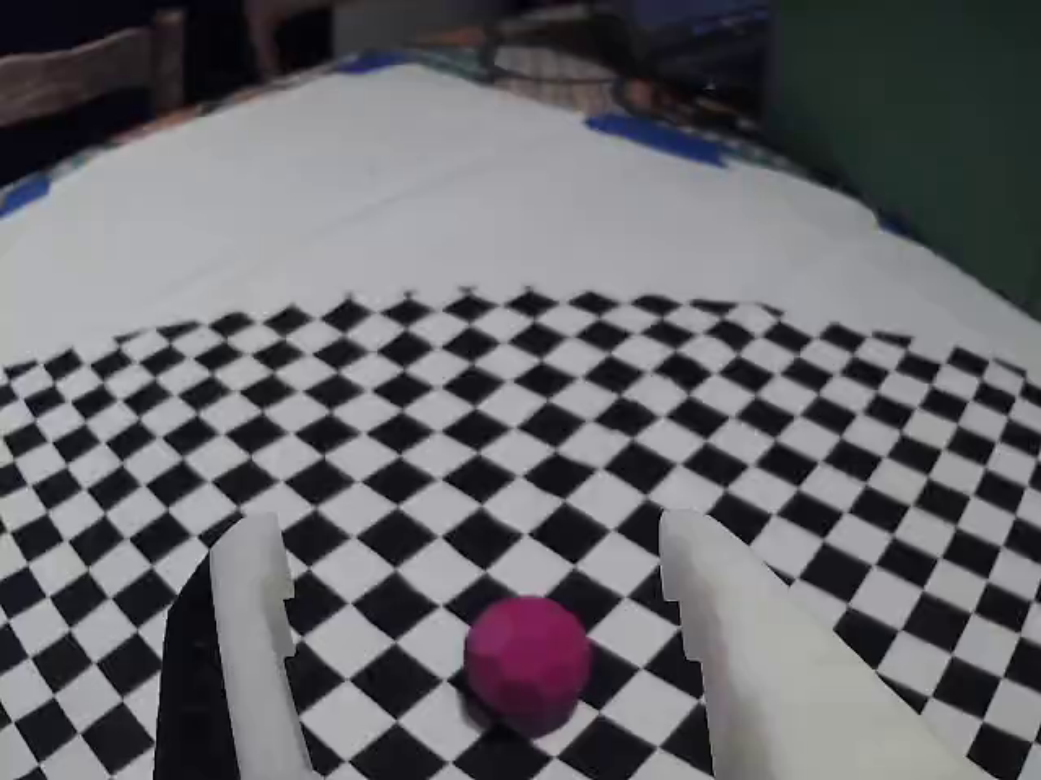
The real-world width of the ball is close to 34 mm.
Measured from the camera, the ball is 214 mm away.
